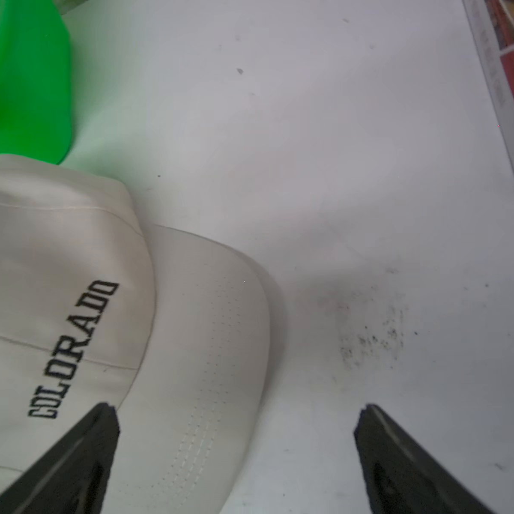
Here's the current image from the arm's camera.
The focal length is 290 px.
Input: For the brim seen at 186,413 to have a smaller x coordinate than the cap seen at 29,311, which way must the x-axis increase across the image: left or right?
Output: left
Input: Drawing a vertical divider line midway between the cap seen at 29,311 and the brim seen at 186,413, which side of it is the cap seen at 29,311 on, right or left?
Output: left
Input: Pushing the green basket seen at 9,113 leftward: does that bring it nearer the image centre?
Output: no
